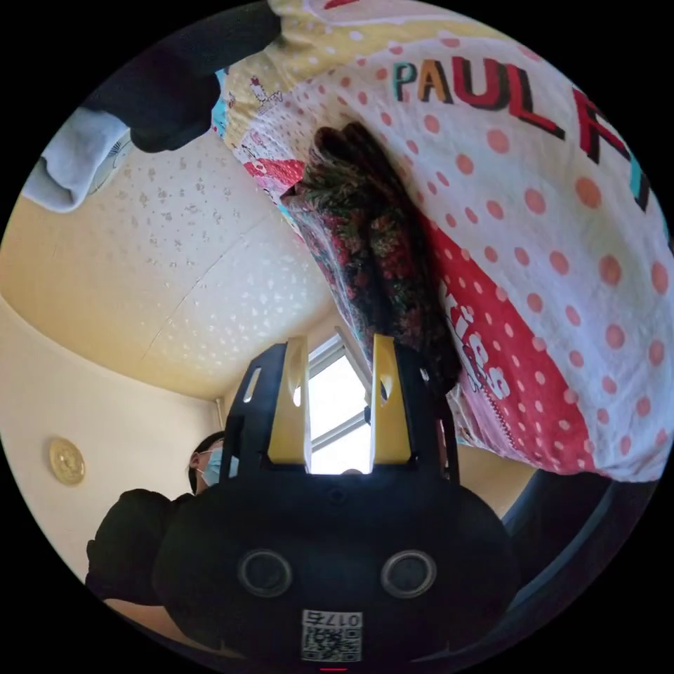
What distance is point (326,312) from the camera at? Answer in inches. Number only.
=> 84.7
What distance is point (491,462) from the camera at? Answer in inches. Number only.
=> 40.2
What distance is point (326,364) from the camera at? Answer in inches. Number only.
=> 86.6
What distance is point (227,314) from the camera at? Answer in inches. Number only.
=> 61.8
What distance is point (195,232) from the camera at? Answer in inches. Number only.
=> 37.9
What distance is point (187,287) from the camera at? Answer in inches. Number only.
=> 47.6
